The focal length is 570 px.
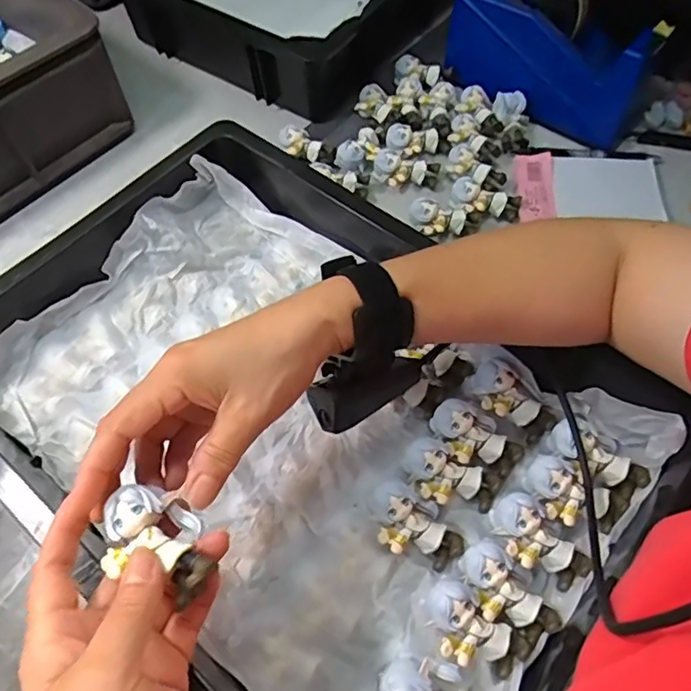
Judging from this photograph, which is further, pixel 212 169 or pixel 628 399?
pixel 212 169

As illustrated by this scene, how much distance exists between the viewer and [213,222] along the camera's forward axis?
47.2 cm

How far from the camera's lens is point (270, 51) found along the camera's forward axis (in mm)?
513

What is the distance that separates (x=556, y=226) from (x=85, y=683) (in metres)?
0.30

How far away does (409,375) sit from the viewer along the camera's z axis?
13.71 inches

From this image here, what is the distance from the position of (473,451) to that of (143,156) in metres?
0.42

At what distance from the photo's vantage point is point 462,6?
0.49 meters

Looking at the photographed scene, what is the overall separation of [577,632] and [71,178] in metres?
0.55

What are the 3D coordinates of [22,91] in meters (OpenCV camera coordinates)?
(-0.267, -0.209, 0.469)

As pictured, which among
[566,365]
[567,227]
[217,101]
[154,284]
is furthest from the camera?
[217,101]

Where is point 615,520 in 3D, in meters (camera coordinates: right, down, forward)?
(0.167, 0.108, 0.351)

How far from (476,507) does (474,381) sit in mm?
85

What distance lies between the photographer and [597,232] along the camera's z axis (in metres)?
0.32

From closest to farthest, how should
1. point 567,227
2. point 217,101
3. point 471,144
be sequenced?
1. point 567,227
2. point 471,144
3. point 217,101

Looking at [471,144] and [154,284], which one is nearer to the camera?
[154,284]

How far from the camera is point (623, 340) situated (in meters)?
0.33

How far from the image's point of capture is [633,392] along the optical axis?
335 mm

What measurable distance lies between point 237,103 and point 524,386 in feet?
1.32

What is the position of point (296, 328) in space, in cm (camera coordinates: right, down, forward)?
(-2.5, -0.8, 28.6)

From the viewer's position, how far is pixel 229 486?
37.6cm

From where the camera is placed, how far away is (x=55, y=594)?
238 mm

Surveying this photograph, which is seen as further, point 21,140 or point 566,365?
point 21,140

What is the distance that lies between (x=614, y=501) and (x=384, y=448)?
0.484ft
